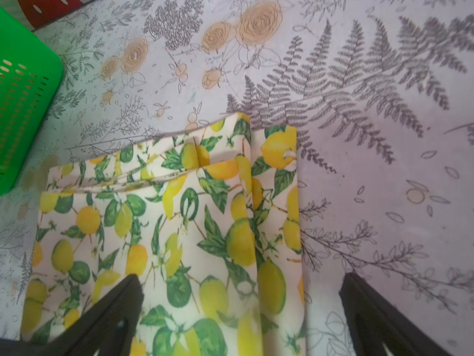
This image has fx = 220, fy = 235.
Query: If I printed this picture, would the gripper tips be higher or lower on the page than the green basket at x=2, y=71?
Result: lower
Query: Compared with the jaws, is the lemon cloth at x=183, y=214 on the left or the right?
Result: left
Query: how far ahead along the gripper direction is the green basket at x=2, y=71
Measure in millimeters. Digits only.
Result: 189
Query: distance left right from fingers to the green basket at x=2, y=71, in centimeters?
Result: left by 26.7
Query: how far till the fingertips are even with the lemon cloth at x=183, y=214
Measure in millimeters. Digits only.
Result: 53
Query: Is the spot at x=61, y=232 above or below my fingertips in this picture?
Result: above
